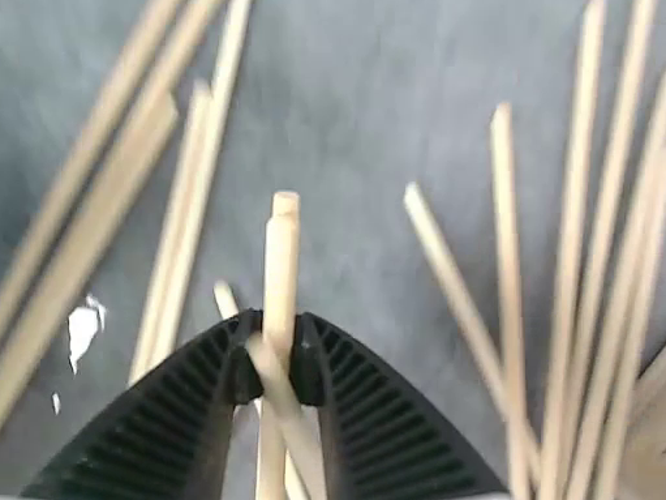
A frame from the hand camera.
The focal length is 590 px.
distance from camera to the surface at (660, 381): 8 inches
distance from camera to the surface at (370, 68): 8 inches
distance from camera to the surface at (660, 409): 8 inches
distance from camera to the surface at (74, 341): 8 inches
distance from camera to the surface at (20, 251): 8 inches
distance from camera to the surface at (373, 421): 4 inches
